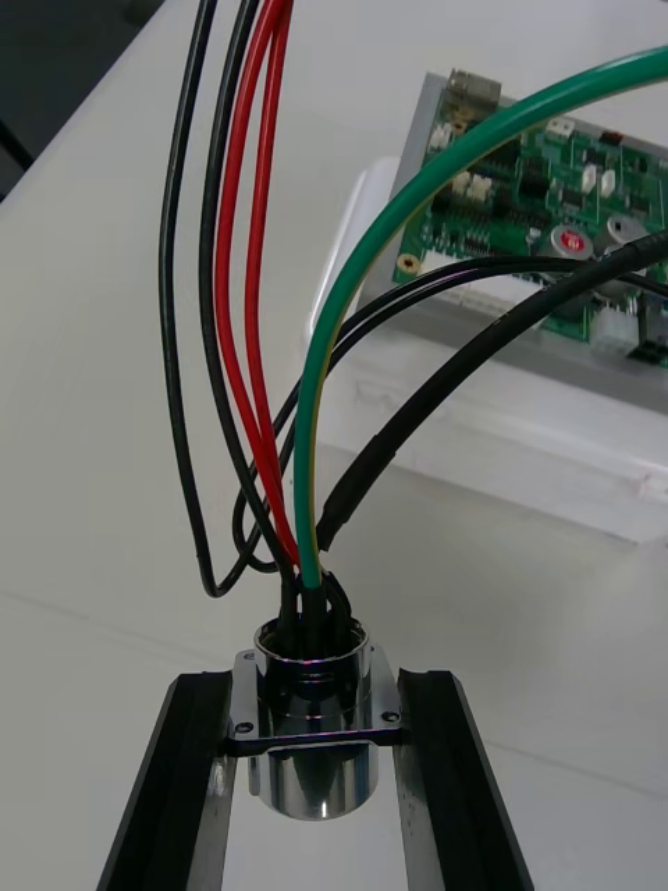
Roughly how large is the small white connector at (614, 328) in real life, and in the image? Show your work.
True span ≈ 1.7 cm
Opposite edges: (614, 309), (614, 354)
Apparent span = 354 − 309 = 45 px
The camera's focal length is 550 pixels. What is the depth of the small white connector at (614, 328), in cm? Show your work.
Depth = focal length × true span / apparent span = 550 × 1.7 / 45 = 20.8 cm
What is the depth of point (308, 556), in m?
0.102
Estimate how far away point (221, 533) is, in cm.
30.0
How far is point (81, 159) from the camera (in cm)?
41.5
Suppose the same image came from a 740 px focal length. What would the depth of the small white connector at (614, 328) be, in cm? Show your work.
Depth = focal length × true span / apparent span = 740 × 1.7 / 45 = 28.0 cm
